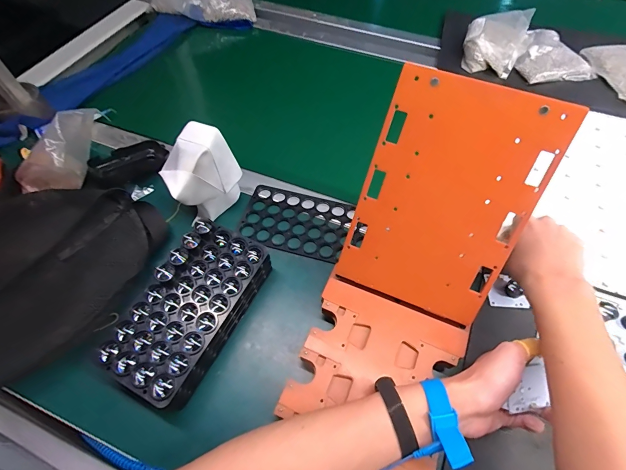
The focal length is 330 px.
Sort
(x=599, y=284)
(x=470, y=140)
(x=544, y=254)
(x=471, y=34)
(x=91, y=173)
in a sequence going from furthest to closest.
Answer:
(x=471, y=34), (x=91, y=173), (x=599, y=284), (x=544, y=254), (x=470, y=140)

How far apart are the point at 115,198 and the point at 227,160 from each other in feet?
0.52

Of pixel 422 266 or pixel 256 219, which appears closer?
pixel 422 266

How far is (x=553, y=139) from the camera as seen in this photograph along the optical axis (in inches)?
11.40

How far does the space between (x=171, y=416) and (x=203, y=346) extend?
88 millimetres

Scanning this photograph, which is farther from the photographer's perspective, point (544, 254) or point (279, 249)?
point (279, 249)

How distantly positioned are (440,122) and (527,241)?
6.79 inches

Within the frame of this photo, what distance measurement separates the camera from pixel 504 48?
649 mm

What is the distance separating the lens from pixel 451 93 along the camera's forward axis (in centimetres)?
30.1

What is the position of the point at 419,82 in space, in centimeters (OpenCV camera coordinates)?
(10.0, -14.2, 30.5)

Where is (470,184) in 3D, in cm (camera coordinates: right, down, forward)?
(15.6, -4.9, 32.3)

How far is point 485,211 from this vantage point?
325mm

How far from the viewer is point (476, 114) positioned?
30.0 cm

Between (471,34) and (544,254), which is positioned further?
(471,34)

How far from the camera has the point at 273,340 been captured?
0.40 m

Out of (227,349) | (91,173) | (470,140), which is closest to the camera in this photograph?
(470,140)

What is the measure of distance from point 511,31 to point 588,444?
74.5 centimetres

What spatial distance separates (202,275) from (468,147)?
1.037 feet

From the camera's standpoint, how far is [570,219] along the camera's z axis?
482 mm

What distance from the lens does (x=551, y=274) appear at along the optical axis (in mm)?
323

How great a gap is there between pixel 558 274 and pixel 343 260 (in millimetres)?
215

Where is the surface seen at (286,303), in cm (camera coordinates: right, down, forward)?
(-3.4, 8.9, 42.1)

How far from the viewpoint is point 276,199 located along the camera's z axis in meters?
0.50
